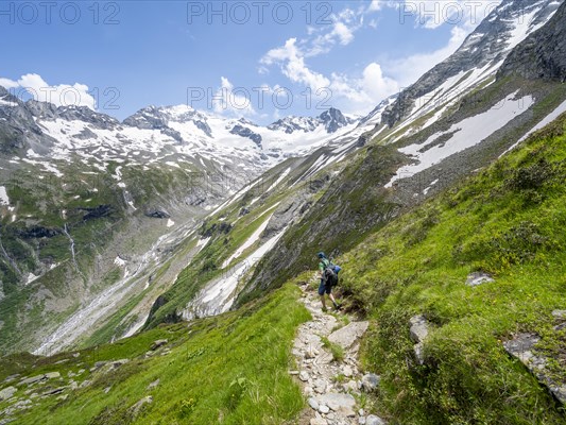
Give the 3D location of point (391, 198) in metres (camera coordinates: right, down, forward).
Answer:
(16.97, -2.22, 46.76)

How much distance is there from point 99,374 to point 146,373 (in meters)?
35.8

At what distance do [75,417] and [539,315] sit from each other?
35.8 meters

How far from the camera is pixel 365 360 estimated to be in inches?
370

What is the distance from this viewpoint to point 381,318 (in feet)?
35.0

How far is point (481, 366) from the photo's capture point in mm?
6094

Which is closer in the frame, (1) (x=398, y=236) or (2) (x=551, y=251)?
(2) (x=551, y=251)

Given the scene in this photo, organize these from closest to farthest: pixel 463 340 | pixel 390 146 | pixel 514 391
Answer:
pixel 514 391, pixel 463 340, pixel 390 146

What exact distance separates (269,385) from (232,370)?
10.9 feet

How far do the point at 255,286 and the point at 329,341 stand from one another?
5901 cm

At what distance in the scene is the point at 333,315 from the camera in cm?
1432

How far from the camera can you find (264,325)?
13.8 meters

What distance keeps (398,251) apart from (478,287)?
26.4 ft

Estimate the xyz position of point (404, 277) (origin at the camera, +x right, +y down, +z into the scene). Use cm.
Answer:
(517, 279, 1273)

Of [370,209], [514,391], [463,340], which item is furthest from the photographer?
[370,209]

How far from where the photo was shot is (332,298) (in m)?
15.4

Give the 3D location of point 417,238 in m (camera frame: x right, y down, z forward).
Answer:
(7.34, 1.42, 16.22)

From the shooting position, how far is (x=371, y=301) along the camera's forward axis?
42.8 feet

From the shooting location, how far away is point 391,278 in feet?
44.3

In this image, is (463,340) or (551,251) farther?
(551,251)

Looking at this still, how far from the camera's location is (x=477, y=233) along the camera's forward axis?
11889mm

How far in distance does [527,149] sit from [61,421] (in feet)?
142

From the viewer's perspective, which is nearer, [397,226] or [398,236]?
[398,236]
